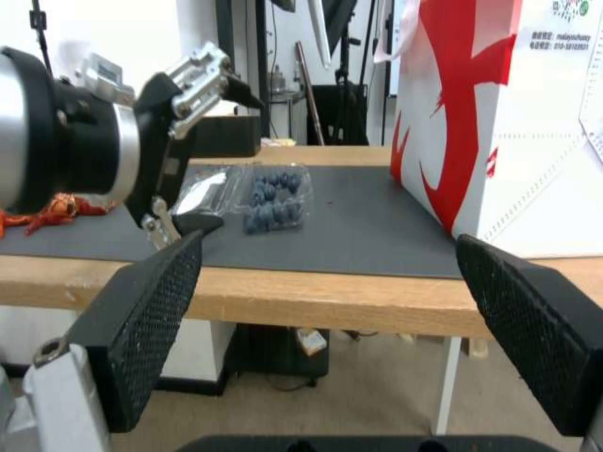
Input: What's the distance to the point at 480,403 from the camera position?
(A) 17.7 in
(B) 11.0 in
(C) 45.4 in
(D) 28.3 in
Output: (C)
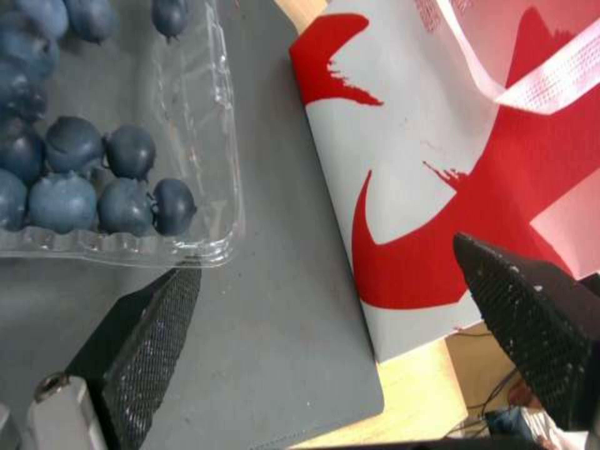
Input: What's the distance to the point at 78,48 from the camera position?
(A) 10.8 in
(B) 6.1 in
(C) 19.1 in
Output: (B)
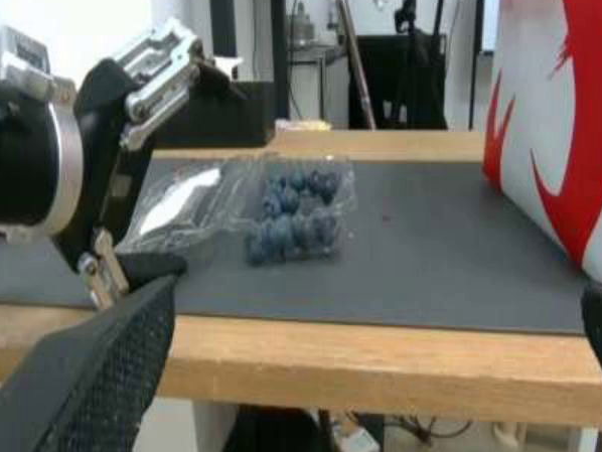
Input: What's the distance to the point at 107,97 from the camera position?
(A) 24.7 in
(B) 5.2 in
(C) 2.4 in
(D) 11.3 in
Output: (D)
